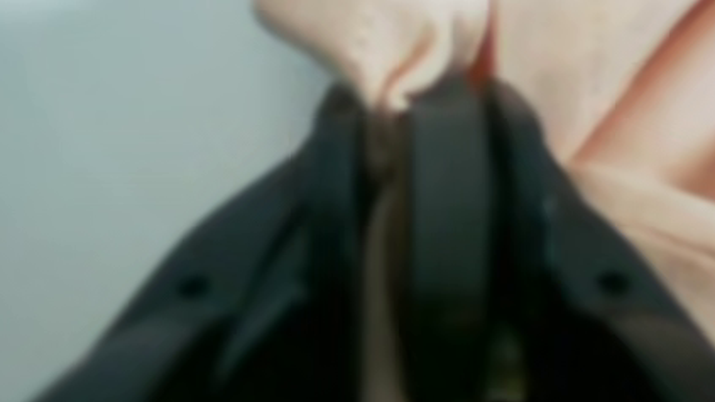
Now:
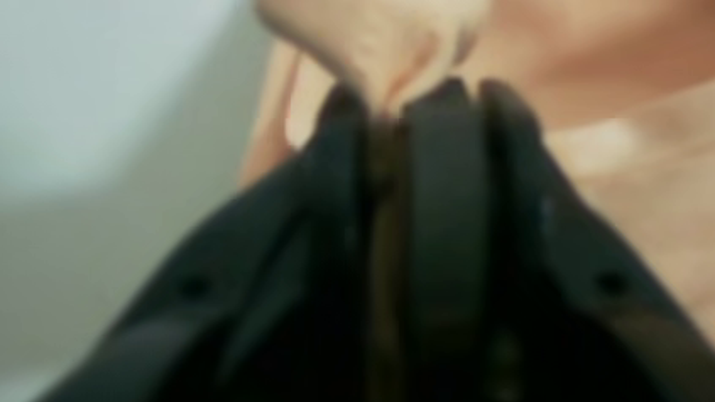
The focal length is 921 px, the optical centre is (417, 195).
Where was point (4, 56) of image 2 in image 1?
out of view
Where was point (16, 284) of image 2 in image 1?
out of view
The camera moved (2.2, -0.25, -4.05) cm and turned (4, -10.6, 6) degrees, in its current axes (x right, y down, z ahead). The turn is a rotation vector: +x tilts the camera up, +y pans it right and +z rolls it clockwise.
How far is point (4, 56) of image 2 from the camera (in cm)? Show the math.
In image 1: out of view, so can't triangulate
Depth by eye: about 26.6 cm
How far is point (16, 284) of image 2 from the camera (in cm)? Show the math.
In image 1: out of view, so can't triangulate
Depth by eye: about 27.0 cm
